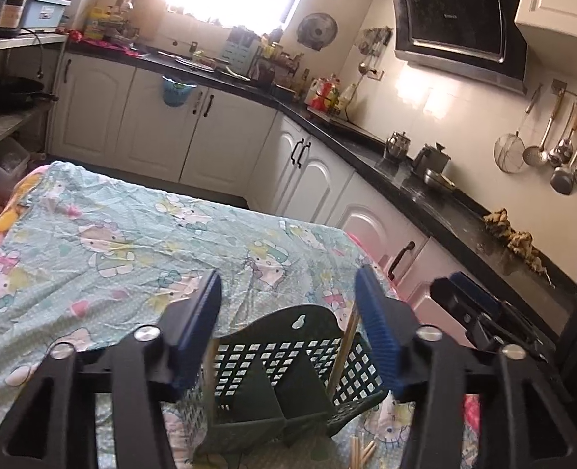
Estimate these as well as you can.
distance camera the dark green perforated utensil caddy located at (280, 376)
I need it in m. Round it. ~0.29m
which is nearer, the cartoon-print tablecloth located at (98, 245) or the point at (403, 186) the cartoon-print tablecloth located at (98, 245)
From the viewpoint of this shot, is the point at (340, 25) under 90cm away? no
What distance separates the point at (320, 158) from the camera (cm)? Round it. ~119cm
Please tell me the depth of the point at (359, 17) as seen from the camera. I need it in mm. ~1854mm
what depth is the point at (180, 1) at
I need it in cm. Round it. ~149cm
